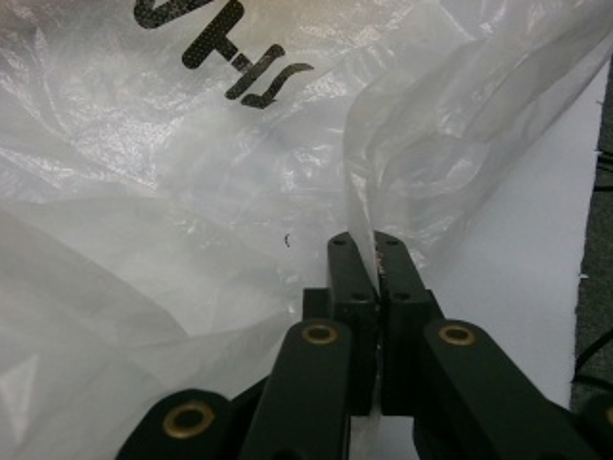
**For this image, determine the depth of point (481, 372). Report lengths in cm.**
6.1cm

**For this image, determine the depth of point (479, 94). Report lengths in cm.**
15.6cm

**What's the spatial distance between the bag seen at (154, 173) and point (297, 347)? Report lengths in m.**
0.110m

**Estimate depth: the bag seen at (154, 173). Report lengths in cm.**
15.4cm

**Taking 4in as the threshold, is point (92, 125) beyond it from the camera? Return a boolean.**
true

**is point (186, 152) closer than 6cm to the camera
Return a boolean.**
false

